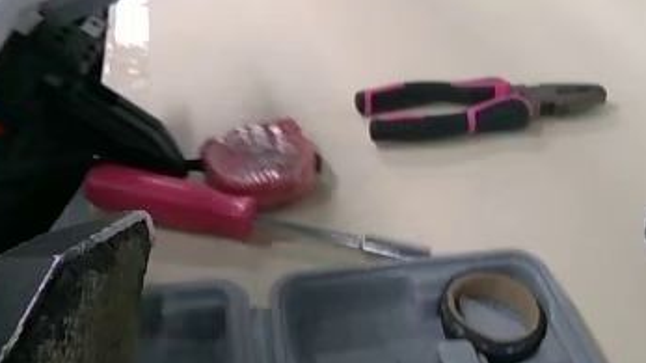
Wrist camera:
Q: In a 1x2 grid whose cells are indexed by increasing x, which cell contains the tape roll, column 1 or column 0?
A: column 1
Q: If the tape roll were pushed to the right in the image, would it end up nearer the photo's centre?
A: no
